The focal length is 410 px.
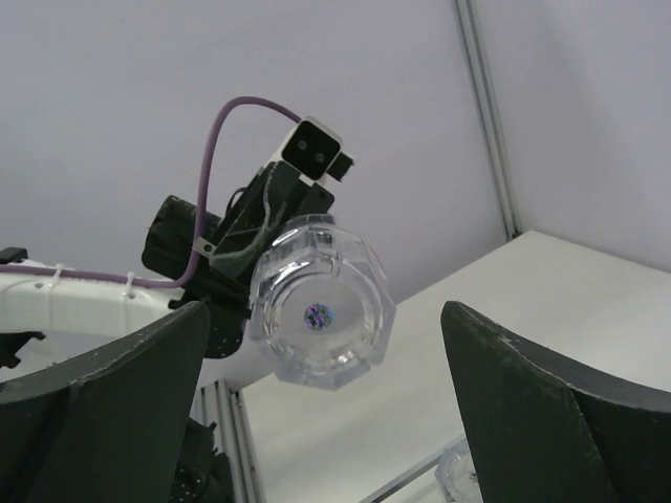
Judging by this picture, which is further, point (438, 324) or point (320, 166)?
point (438, 324)

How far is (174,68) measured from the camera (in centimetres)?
66.0

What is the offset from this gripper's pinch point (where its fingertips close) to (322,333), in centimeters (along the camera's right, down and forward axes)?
(-0.2, 1.4, 3.2)

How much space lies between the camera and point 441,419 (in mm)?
563

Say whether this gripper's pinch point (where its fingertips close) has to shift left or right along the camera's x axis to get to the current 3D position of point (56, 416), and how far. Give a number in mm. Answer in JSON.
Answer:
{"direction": "left", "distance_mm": 43}

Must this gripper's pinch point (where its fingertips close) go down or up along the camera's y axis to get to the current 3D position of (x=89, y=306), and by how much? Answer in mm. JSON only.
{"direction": "down", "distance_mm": 29}

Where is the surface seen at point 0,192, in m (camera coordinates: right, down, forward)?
(-0.521, -0.098, 0.632)

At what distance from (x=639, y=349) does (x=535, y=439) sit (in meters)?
0.599

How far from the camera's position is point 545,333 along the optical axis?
632mm

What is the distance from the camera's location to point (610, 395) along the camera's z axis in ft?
0.226

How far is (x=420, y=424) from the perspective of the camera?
0.567 meters

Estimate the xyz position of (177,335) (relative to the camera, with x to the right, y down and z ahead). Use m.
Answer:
(-0.046, 0.024, 0.119)

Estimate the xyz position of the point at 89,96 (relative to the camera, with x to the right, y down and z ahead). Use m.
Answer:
(-0.383, -0.247, 0.633)

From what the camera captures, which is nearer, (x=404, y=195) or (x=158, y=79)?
(x=158, y=79)

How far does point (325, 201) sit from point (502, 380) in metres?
0.248

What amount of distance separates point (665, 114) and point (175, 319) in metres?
0.689

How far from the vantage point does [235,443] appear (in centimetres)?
66.3

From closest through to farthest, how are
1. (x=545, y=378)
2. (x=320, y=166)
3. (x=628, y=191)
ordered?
1. (x=545, y=378)
2. (x=320, y=166)
3. (x=628, y=191)

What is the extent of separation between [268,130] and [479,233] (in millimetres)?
528

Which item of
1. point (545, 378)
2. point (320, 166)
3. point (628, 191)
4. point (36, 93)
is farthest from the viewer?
point (628, 191)

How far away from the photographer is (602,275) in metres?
0.700

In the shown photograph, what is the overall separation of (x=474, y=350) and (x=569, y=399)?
46mm

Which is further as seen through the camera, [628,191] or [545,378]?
[628,191]

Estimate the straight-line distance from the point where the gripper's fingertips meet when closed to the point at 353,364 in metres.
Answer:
0.043

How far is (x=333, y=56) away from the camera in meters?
0.732

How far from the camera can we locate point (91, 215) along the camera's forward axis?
26.84 inches

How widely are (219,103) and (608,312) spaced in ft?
2.327
